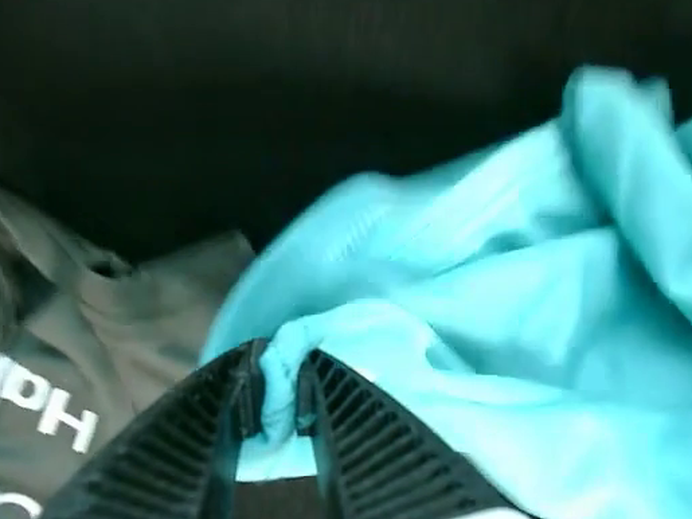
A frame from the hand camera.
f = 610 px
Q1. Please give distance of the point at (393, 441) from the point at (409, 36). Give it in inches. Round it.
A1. 7 inches

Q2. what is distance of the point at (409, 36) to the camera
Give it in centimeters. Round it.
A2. 23 centimeters

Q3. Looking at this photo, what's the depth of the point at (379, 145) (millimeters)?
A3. 235 millimeters

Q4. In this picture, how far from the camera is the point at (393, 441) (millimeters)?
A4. 99 millimeters

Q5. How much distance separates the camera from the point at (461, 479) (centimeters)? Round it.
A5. 9 centimeters

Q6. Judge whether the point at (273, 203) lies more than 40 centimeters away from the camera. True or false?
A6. false

